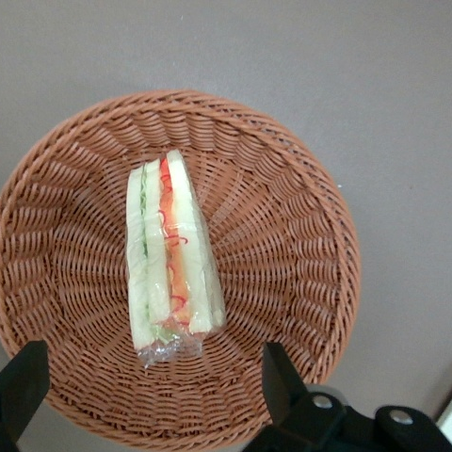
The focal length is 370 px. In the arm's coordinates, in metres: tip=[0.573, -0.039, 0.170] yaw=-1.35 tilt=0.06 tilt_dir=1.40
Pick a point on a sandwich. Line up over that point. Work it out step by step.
Sandwich: pixel (167, 259)
Where the gripper would land: (168, 309)
Offset right in the picture ≈ -0.002 m
Offset up in the picture ≈ 0.025 m
Picture right, in the arm's axes = (cos(yaw), sin(yaw)) = (cos(-1.35), sin(-1.35)) = (0.219, -0.976)
Picture up, in the arm's axes = (-sin(yaw), cos(yaw)) = (0.976, 0.219)
Move = offset right × picture right + offset up × picture up = -0.002 × (0.219, -0.976) + 0.025 × (0.976, 0.219) = (0.024, 0.007) m
Goal = tip + move = (0.573, -0.039) + (0.024, 0.007) = (0.597, -0.032) m
Distance to move = √(0.024² + 0.007²) = 0.025 m
Lined up before moving (within 0.02 m)? 0.025 ≥ 0.02, so no
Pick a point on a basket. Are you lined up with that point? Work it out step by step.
Basket: pixel (277, 187)
Where the gripper would land: (168, 309)
Offset right in the picture ≈ 0.081 m
Offset up in the picture ≈ 0.066 m
Picture right, in the arm's axes = (cos(yaw), sin(yaw)) = (cos(-1.35), sin(-1.35)) = (0.219, -0.976)
Picture up, in the arm's axes = (-sin(yaw), cos(yaw)) = (0.976, 0.219)
Move = offset right × picture right + offset up × picture up = 0.081 × (0.219, -0.976) + 0.066 × (0.976, 0.219) = (0.082, -0.065) m
Goal = tip + move = (0.573, -0.039) + (0.082, -0.065) = (0.655, -0.104) m
Distance to move = √(0.082² + (-0.065)²) = 0.105 m
Lined up (within 0.02 m)? 0.105 ≥ 0.02, so no
